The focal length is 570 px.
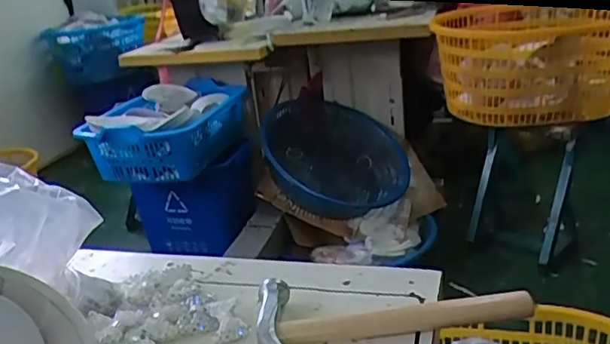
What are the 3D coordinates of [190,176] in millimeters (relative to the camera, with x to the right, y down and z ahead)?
(-330, 14, 1646)

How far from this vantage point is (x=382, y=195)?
2.027 m

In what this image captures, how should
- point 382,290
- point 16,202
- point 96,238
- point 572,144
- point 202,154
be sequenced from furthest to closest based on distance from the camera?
point 96,238 → point 572,144 → point 202,154 → point 382,290 → point 16,202

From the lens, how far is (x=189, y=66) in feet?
5.935

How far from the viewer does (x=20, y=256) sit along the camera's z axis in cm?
51.8

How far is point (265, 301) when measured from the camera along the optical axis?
0.524 meters

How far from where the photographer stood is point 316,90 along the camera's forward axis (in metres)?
2.117

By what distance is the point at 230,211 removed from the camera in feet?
5.940

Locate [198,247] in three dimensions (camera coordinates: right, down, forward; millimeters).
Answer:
(-351, 247, 1888)

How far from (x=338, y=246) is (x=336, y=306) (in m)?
1.275

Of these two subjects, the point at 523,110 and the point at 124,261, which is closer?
the point at 124,261

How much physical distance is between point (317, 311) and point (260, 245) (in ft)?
3.903

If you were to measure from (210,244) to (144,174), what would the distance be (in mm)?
381

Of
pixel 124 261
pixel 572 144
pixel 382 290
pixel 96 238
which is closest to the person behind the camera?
pixel 382 290

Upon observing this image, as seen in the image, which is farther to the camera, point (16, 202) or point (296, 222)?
point (296, 222)

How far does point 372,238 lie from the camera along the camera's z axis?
182.3 cm

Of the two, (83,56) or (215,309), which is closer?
(215,309)

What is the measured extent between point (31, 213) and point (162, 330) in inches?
6.15

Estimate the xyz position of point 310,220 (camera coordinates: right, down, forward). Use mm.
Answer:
(18, 151, 1781)

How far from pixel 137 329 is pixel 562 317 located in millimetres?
971

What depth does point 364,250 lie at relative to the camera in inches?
70.25

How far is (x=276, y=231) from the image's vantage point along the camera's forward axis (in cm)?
176.6

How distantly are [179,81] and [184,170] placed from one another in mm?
409
